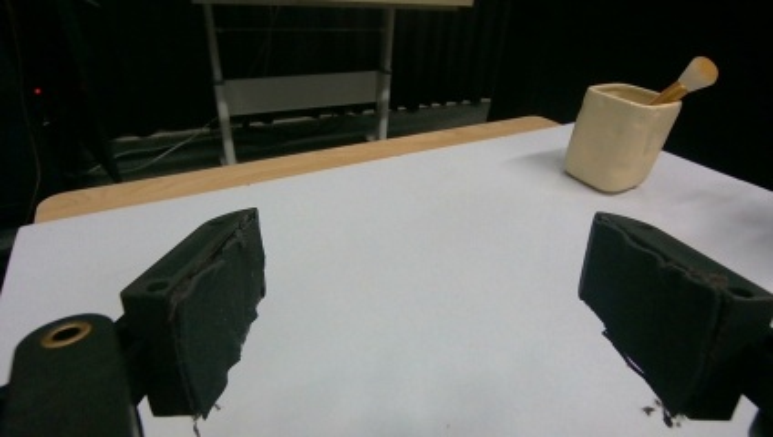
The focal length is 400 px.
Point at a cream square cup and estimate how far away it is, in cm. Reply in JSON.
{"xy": [624, 126], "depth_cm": 43.6}
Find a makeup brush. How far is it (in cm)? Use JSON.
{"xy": [699, 77], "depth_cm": 42.2}
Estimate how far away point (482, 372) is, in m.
0.256
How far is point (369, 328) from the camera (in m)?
0.280
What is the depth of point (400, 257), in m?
0.350
